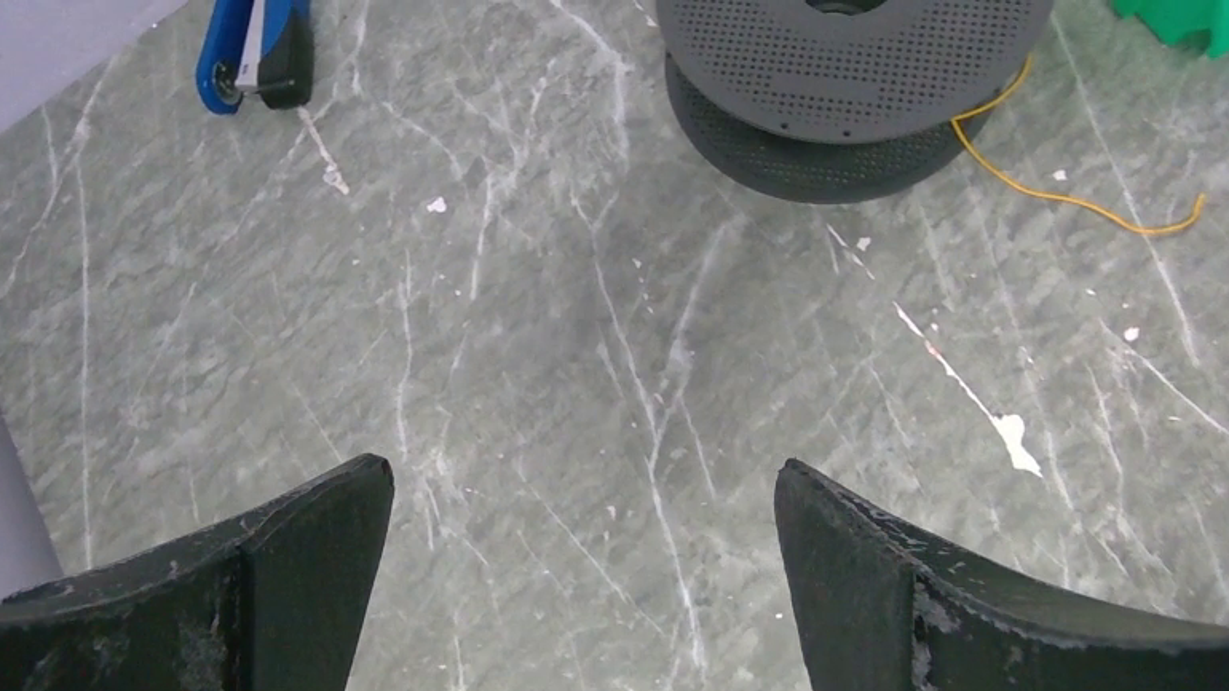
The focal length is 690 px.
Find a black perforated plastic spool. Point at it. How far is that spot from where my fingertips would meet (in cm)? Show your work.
Where the fingertips would meet: at (579, 468), depth ≈ 14.9 cm
Black perforated plastic spool: at (832, 78), depth ≈ 33.9 cm
Forward = object depth − fingertip depth = 33.9 − 14.9 = 19.0 cm
Right of the fingertips ≈ 11.7 cm
Down from the fingertips ≈ -17.0 cm
Straight-line distance = √(forward² + right² + down²) = √(19.0² + 11.7² + (-17.0)²) = 28.1 cm
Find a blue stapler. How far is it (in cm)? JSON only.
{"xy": [259, 35], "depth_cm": 46.0}
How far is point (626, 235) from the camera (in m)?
0.413
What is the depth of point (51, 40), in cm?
49.3
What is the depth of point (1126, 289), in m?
0.359
